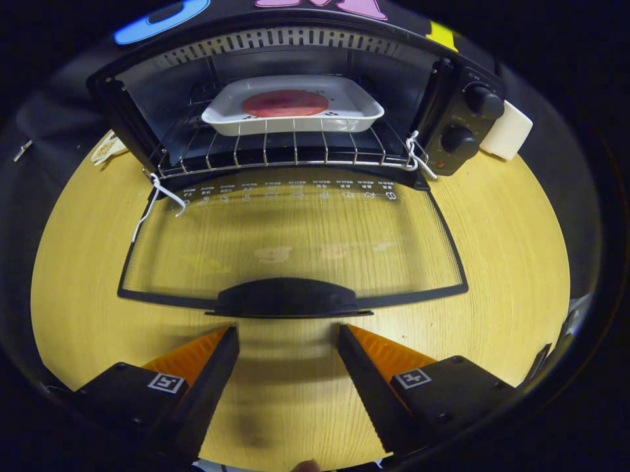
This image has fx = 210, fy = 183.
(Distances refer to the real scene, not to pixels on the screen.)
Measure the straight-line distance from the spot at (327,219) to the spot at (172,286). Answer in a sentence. The distance of the spot at (327,219) from the spot at (172,286) is about 0.164 metres.
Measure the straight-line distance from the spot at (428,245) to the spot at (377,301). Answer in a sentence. The distance of the spot at (428,245) from the spot at (377,301) is about 0.087 metres.
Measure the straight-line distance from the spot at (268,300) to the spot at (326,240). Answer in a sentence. The distance of the spot at (268,300) from the spot at (326,240) is about 0.079 metres.
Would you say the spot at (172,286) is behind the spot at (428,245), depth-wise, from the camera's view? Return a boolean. False
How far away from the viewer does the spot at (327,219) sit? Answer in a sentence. The camera depth at the spot at (327,219) is 0.207 metres.
